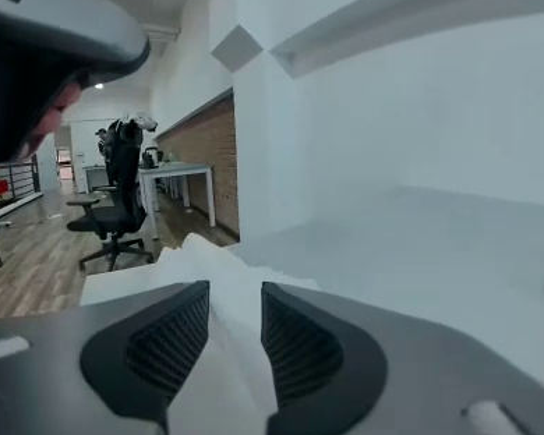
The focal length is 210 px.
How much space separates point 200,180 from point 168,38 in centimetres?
237.3

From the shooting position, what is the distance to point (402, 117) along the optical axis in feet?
2.357

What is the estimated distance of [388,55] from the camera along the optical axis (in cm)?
65.5

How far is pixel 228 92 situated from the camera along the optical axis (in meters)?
1.565

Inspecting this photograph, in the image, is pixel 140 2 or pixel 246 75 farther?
pixel 140 2

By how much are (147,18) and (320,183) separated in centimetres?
357.2

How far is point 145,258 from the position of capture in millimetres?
1674

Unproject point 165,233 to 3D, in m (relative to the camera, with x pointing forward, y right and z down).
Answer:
(2.222, -1.207, 0.216)

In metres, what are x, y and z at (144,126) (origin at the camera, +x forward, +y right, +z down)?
(1.309, -0.970, -0.682)

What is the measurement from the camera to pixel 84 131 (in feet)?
12.398

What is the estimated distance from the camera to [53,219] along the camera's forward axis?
2281mm

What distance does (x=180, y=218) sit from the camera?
2.750 m

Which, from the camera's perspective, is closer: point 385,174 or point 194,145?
point 385,174

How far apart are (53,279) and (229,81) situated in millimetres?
2169

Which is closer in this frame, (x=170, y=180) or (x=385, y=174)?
(x=385, y=174)

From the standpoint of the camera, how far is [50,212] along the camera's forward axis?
2.544m

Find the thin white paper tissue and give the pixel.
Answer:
[218,414]

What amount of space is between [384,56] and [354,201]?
25.76 inches
